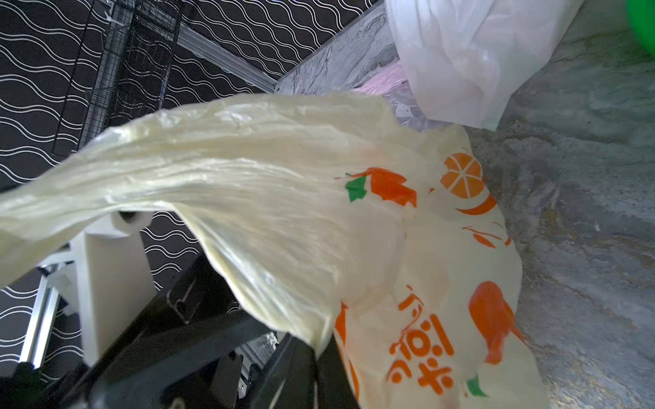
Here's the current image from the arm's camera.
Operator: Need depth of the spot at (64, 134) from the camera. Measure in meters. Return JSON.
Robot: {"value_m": 0.480}
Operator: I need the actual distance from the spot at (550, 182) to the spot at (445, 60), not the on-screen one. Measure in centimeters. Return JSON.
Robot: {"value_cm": 14.8}
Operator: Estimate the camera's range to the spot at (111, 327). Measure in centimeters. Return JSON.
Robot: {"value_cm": 10.5}
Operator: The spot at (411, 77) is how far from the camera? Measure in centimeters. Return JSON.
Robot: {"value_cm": 24.1}
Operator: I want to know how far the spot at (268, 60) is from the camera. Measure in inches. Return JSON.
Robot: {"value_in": 27.4}
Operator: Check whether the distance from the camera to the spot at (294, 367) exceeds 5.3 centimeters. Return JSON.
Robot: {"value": true}
